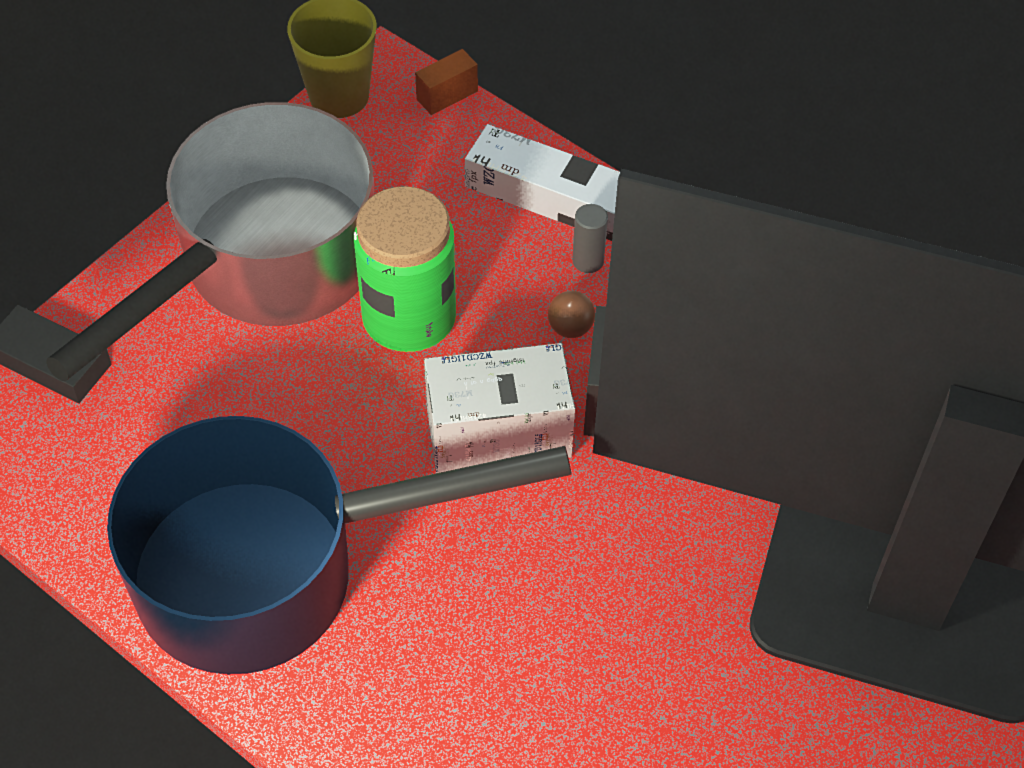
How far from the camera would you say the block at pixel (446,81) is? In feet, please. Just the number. 5.2
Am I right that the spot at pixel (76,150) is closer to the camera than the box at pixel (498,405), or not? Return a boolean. False
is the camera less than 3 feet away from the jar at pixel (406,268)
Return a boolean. False
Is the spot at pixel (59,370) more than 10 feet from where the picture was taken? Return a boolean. False
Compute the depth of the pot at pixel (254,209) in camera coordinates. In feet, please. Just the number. 5.0
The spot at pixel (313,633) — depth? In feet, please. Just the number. 4.2
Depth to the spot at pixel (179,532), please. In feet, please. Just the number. 4.4
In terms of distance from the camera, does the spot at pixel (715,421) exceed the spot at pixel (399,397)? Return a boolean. False
